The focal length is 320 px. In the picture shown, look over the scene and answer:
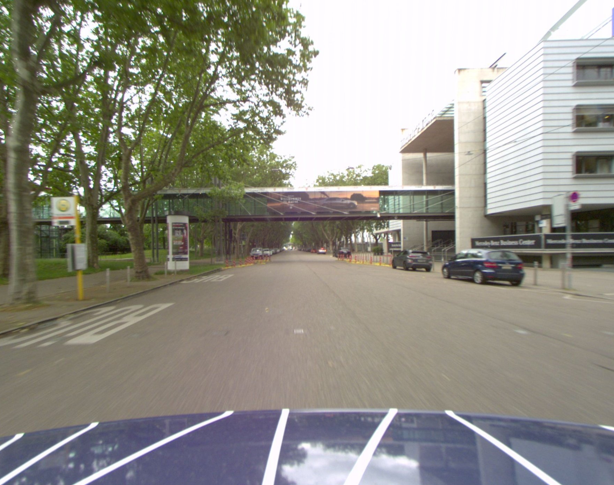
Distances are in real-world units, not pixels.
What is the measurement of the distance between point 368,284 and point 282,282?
400cm

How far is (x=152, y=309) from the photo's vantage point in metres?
8.98

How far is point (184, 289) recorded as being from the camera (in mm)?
13421

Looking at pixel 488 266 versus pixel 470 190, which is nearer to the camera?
pixel 488 266

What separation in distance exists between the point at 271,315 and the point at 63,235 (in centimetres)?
5236

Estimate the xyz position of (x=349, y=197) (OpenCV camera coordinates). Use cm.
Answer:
(437, -478, 3462)

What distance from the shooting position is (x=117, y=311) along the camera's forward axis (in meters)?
8.99

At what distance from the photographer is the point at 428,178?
44216mm

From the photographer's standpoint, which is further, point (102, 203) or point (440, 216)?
point (440, 216)

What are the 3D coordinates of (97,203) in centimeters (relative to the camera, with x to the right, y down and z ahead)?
(-1528, -281, 2209)

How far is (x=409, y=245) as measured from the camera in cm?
4394

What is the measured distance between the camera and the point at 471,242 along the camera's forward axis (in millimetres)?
29573

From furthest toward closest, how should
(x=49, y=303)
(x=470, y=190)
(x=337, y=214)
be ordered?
(x=337, y=214), (x=470, y=190), (x=49, y=303)

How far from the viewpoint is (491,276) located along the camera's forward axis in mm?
13665

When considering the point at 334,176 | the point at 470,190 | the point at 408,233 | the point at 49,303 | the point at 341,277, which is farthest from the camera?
the point at 334,176

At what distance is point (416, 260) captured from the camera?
73.9ft

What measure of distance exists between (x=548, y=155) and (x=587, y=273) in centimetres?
760

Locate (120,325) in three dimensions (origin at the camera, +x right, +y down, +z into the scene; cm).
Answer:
(-438, 194, 710)

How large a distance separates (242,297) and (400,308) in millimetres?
5090

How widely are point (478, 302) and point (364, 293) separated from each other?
3370mm

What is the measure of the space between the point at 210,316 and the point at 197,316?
0.33 meters

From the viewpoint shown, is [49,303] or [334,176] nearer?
[49,303]

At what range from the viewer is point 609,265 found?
22.5 meters
